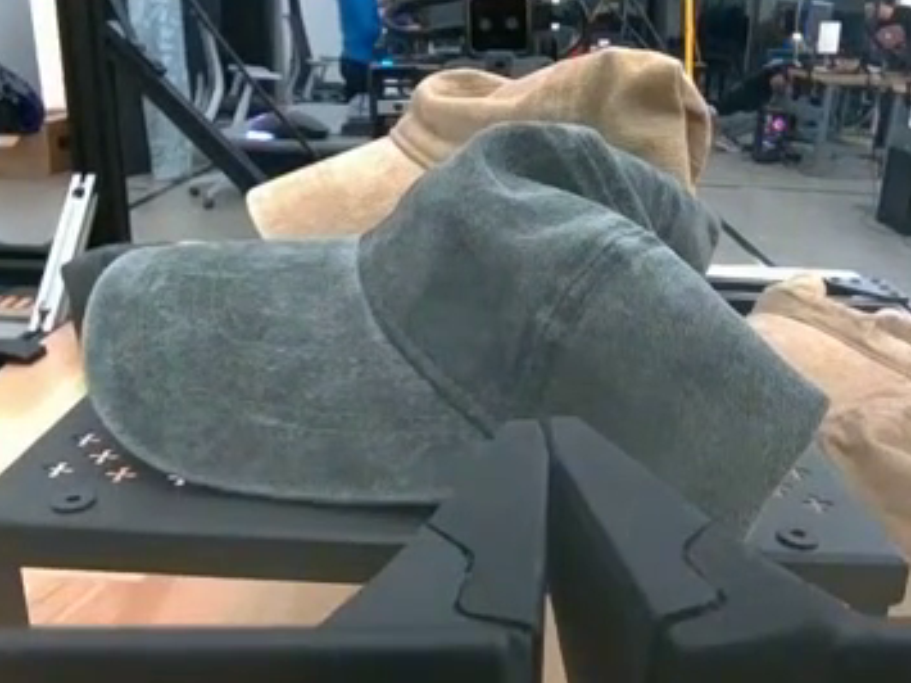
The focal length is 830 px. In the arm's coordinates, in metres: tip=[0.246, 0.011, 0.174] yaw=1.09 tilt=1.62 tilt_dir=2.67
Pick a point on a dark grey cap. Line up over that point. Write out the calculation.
Dark grey cap: at (311, 365)
Where the gripper would land: below the image
Error right in the image ≈ -0.050 m
Error up in the image ≈ 0.099 m
Image right, in the arm's axes = (cos(yaw), sin(yaw)) = (cos(1.09), sin(1.09)) = (0.462, 0.887)
Image up, in the arm's axes = (-sin(yaw), cos(yaw)) = (-0.887, 0.462)
Move = error right × image right + error up × image up = -0.050 × (0.462, 0.887) + 0.099 × (-0.887, 0.462) = (-0.111, 0.001) m
Target = tip + move = (0.246, 0.011) + (-0.111, 0.001) = (0.135, 0.012) m
Distance to move = √((-0.111)² + 0.001²) = 0.111 m
Lined up to begin with (within 0.02 m)? 0.111 ≥ 0.02, so no
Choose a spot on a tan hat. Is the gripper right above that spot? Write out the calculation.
Tan hat: at (619, 91)
Where the gripper would land: below the image
Error right in the image ≈ 0.043 m
Error up in the image ≈ 0.219 m
Image right, in the arm's axes = (cos(yaw), sin(yaw)) = (cos(1.09), sin(1.09)) = (0.462, 0.887)
Image up, in the arm's axes = (-sin(yaw), cos(yaw)) = (-0.887, 0.462)
Move = error right × image right + error up × image up = 0.043 × (0.462, 0.887) + 0.219 × (-0.887, 0.462) = (-0.174, 0.139) m
Target = tip + move = (0.246, 0.011) + (-0.174, 0.139) = (0.072, 0.150) m
Distance to move = √((-0.174)² + 0.139²) = 0.223 m
Lined up (within 0.02 m)? 0.223 ≥ 0.02, so no
